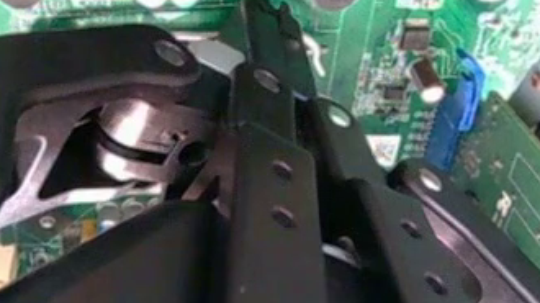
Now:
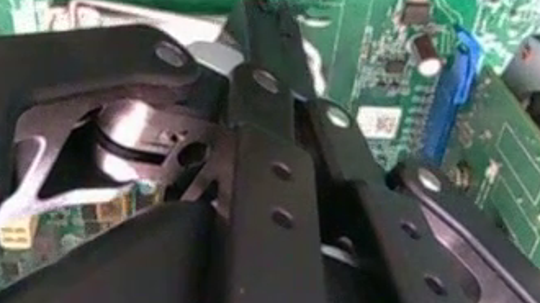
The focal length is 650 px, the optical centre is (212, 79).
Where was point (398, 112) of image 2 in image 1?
[397, 139]
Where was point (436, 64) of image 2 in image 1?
[439, 91]
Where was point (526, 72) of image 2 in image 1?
[537, 99]
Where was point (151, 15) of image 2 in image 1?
hidden
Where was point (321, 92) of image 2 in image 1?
hidden
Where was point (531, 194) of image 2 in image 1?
out of view
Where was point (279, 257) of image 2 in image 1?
on the gripper
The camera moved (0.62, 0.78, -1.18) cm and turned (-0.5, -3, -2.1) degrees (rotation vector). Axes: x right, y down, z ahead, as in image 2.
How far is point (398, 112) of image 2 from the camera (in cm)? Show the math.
Same point in image 1: (397, 139)
Lens distortion: small
Without the rotation = (397, 139) rotated by (0.5, 3, 2.1) degrees = (432, 142)
Disparity in x = 432 - 398 = 34 px
Pixels from centre = 432 - 212 = 220 px
Depth = (focal length * move right - pixels from centre * move ahead) / disparity = (650 * 0.62 - 220 * (-1.18)) / 34 = (403 - (-259.6)) / 34 = 662.6 / 34 = 19.5 cm
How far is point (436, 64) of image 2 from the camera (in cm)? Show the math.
Same point in image 1: (439, 91)
Lens distortion: small
Without the rotation = (439, 91) rotated by (0.5, 3, 2.1) degrees = (477, 95)
Disparity in x = 477 - 436 = 41 px
Pixels from centre = 477 - 212 = 265 px
Depth = (focal length * move right - pixels from centre * move ahead) / disparity = (650 * 0.62 - 265 * (-1.18)) / 41 = (403 - (-312.7)) / 41 = 715.7 / 41 = 17.5 cm
